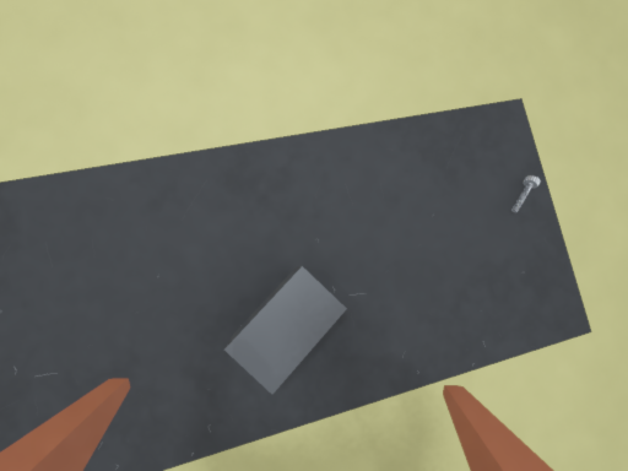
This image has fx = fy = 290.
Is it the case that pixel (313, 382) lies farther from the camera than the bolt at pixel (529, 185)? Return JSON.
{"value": false}

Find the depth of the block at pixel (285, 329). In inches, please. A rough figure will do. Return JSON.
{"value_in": 7}

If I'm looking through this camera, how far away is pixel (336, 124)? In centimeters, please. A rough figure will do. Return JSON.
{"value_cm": 25}

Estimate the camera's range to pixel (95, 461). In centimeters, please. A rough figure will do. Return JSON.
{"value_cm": 20}

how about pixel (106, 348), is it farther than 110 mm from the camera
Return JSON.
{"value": true}

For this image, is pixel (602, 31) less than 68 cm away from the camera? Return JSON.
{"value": true}

